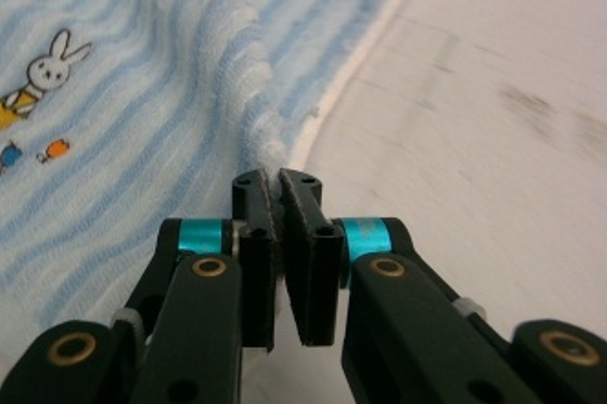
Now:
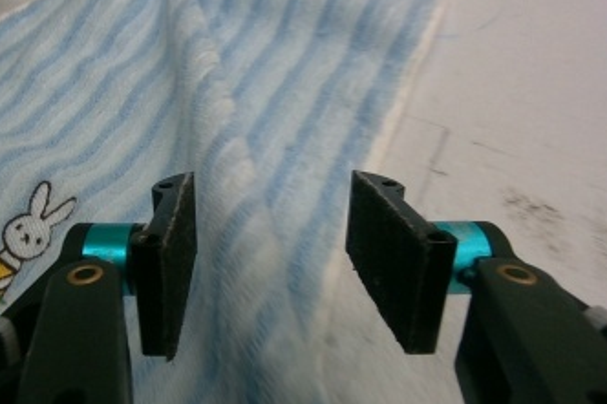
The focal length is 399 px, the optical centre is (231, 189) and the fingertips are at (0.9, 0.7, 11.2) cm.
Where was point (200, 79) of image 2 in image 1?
out of view
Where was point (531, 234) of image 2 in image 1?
[522, 120]
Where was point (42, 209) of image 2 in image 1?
[62, 51]
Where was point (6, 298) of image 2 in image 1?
[31, 118]
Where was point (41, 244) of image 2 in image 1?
[60, 78]
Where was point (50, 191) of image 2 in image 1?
[69, 37]
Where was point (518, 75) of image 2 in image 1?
out of view
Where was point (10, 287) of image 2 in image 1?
[33, 110]
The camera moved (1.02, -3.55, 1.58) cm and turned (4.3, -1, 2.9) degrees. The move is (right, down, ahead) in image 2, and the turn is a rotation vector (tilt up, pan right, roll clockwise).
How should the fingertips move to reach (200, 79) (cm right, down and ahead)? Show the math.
Same point in image 1: out of view, so can't triangulate
Depth ≈ 17.8 cm
Right of the camera = (x - centre x) × depth / focal length = (200 - 231) × 17.8 / 399 = -1.4 cm
Down from the camera = (y - centre y) × depth / focal length = (79 - 189) × 17.8 / 399 = -4.9 cm
Offset = (right, down, depth) - fingertips = (-1.4, -4.9, 17.8) - (0.9, 0.7, 11.2) = (-2.3, -5.6, 6.6) cm
Between the fingers? no
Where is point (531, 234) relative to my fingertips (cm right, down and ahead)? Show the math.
Same point in image 1: (522, 120)
Lens distortion: small
With the camera's turn undone = (522, 120) rotated by (-4.3, 1, -2.9) degrees = (526, 135)
Shift in y = 135 - 234 = -99 px
Pixels from centre = 135 - 189 = -54 px
Depth = (focal length × move down - pixels from centre × move ahead) / shift = (399 × (-3.55) - (-54) × 1.58) / (-99) = (-1416.45 - (-85.32)) / (-99) = -1331.13 / (-99) = 13.4 cm
Right of the camera = (x - centre x) × depth / focal length = (531 - 231) × 13.4 / 399 = 10.1 cm
Down from the camera = (y - centre y) × depth / focal length = (234 - 189) × 13.4 / 399 = 1.5 cm
Offset = (right, down, depth) - fingertips = (10.1, 1.5, 13.4) - (0.9, 0.7, 11.2) = (9.2, 0.8, 2.2) cm
Between the fingers? no
